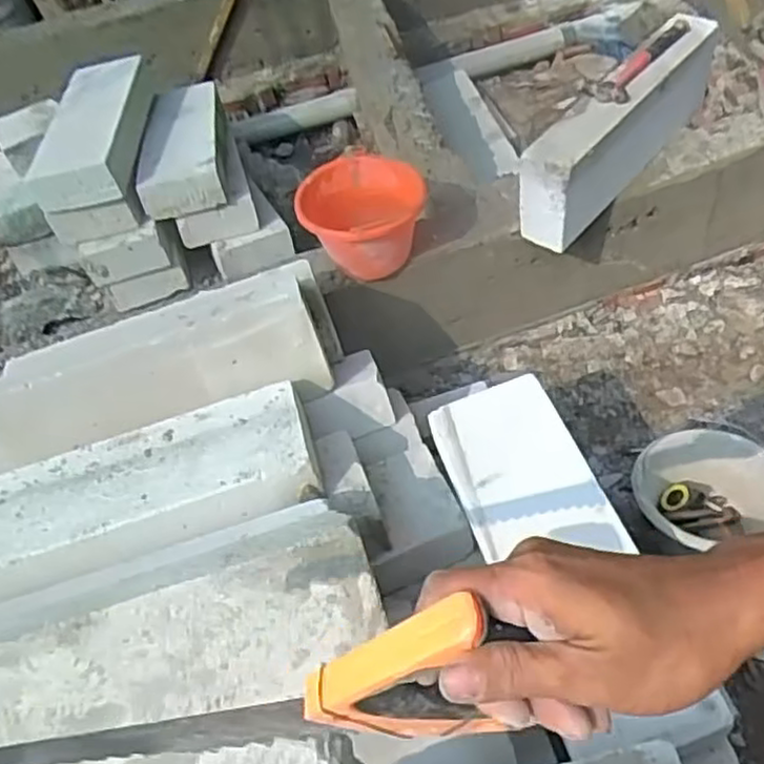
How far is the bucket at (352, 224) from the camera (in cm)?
145.8
